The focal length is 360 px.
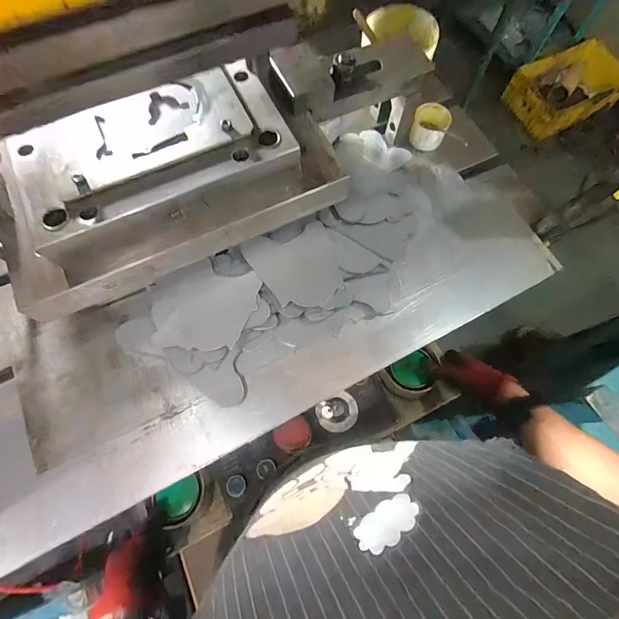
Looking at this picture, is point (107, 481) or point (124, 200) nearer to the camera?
point (124, 200)

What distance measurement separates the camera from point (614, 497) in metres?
0.37

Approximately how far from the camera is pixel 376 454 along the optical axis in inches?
12.87

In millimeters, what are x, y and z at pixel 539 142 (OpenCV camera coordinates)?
(1281, -929, 2021)

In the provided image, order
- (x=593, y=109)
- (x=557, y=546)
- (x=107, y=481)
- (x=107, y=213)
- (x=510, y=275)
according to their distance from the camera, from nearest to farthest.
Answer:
(x=557, y=546), (x=107, y=213), (x=107, y=481), (x=510, y=275), (x=593, y=109)

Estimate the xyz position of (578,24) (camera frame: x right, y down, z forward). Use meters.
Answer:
(1.399, -1.486, 1.887)

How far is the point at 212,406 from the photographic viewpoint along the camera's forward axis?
1.711ft

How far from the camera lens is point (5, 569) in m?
0.46

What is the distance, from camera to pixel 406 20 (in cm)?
67.4

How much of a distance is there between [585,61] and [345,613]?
2819mm

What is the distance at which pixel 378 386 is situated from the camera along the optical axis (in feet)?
2.02

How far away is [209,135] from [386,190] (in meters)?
0.30

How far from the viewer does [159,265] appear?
0.47 metres

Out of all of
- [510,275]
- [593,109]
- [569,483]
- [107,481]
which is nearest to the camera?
[569,483]

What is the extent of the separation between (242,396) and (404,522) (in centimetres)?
34.7

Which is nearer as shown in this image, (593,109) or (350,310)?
(350,310)

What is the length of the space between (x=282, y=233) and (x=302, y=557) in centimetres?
42.1

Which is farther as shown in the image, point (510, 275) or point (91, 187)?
point (510, 275)

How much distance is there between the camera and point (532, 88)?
1.78m

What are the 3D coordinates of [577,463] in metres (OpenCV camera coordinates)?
(0.299, 0.172, 0.404)

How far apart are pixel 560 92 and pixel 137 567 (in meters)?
2.48

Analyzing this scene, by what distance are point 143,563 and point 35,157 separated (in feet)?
1.72

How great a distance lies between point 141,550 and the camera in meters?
0.47
